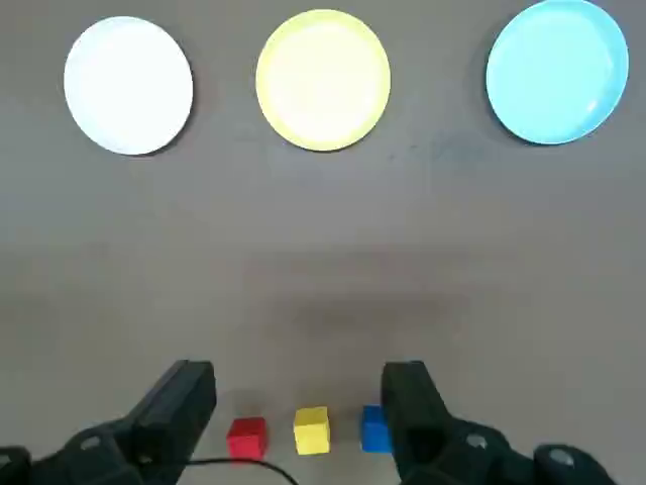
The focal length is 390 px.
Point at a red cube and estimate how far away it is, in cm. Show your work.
Position in the image: (247, 433)
Opposite edges: (226, 438), (266, 438)
Apparent size = 266 - 226 = 40 px
Real size ~ 6.2 cm
Distance from the camera = focal length * real size / apparent size = 390 * 6.2 / 40 = 60.5 cm
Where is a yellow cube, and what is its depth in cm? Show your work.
Position in the image: (310, 421)
Opposite edges: (295, 432), (329, 429)
Apparent size = sqrt((329 - 295)**2 + (432 - 429)**2) = 34 px
Real size ~ 5.2 cm
Distance from the camera = focal length * real size / apparent size = 390 * 5.2 / 34 = 59.6 cm
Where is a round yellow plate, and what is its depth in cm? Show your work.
Position in the image: (324, 70)
Opposite edges: (256, 80), (390, 80)
Apparent size = 390 - 256 = 134 px
Real size ~ 18.5 cm
Distance from the camera = focal length * real size / apparent size = 390 * 18.5 / 134 = 53.8 cm
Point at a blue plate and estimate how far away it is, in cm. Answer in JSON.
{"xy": [557, 68], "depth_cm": 53.5}
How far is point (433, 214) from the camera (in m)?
0.575
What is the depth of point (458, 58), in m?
0.541
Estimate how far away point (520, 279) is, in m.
0.585
